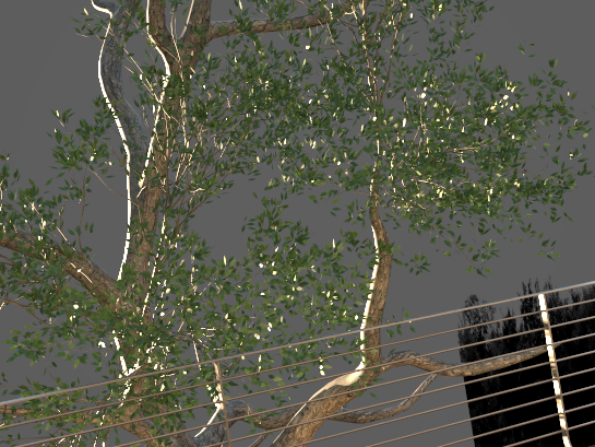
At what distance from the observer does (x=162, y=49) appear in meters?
11.6

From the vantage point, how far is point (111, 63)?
13948 mm

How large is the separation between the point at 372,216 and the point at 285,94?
1.99m

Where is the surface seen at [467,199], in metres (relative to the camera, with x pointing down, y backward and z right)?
(-0.18, -7.19, 1.28)

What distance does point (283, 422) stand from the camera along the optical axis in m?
13.8

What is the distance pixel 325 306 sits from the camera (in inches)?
291

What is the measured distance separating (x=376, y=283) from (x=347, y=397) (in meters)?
1.69

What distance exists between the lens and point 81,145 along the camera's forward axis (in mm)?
7291

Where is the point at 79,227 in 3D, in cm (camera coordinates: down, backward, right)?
(3, -797, -174)

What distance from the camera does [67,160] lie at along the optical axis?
729 cm

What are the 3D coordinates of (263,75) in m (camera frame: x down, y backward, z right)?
(-1.16, -7.55, -0.26)

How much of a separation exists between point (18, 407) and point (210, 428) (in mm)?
3441

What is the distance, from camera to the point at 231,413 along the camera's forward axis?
13248mm

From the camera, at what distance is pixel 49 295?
7.66m

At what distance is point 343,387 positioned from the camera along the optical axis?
35.6ft

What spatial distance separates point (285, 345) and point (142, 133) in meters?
9.38

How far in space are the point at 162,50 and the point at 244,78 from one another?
153 inches
